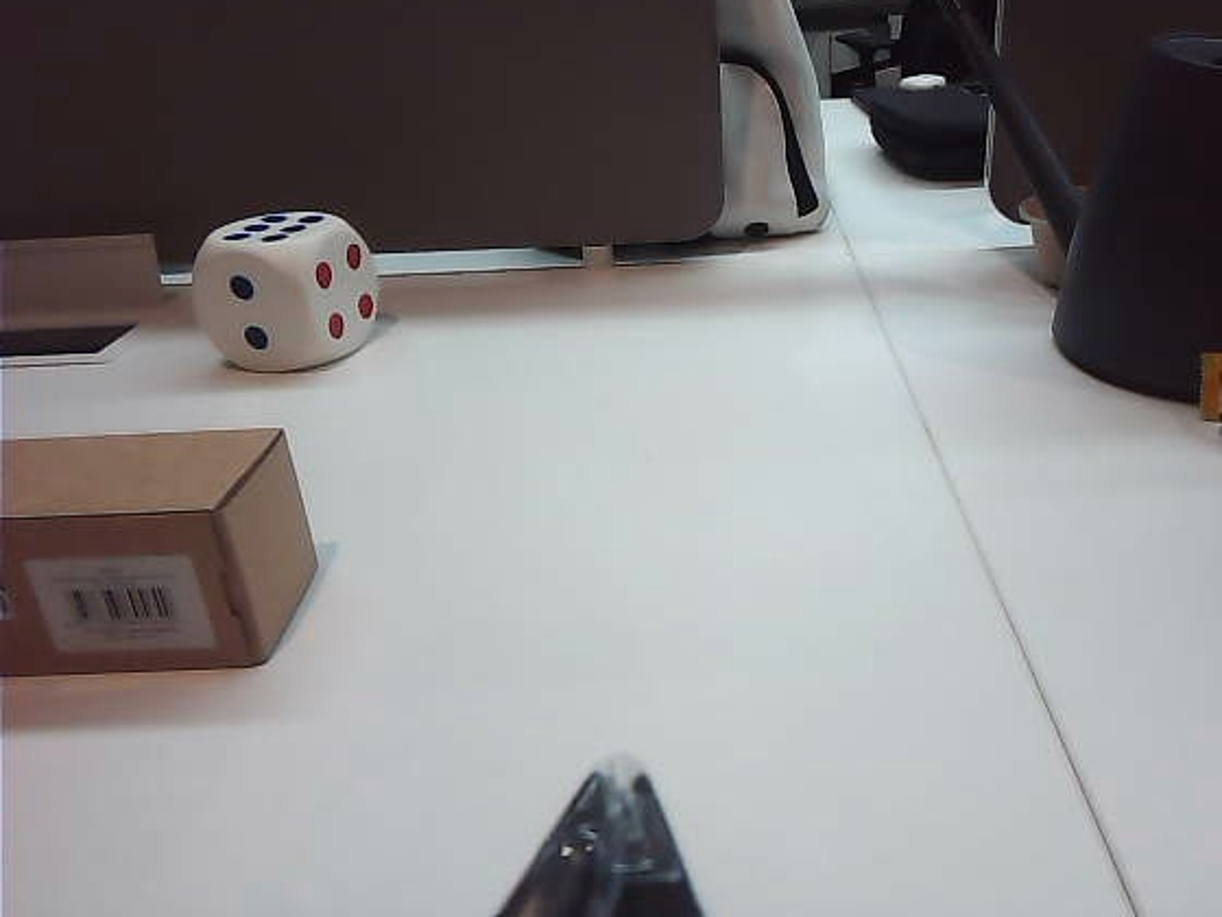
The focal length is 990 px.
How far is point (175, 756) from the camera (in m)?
0.327
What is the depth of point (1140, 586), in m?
0.385
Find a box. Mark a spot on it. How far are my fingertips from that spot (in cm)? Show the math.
Where the fingertips would meet: pixel (618, 776), depth ~ 9.6 cm
Box: pixel (140, 546), depth ~ 34.5 cm
Forward = object depth - fingertip depth = 34.5 - 9.6 = 24.9 cm
Right of the fingertips ~ -18.8 cm
Down from the fingertips ~ 1.7 cm
Straight-line distance = sqrt(forward**2 + right**2 + down**2) = sqrt(24.9**2 + (-18.8)**2 + 1.7**2) = 31.2 cm
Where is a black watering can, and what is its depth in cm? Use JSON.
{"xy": [1209, 217], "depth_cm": 49.0}
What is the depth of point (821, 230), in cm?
83.9
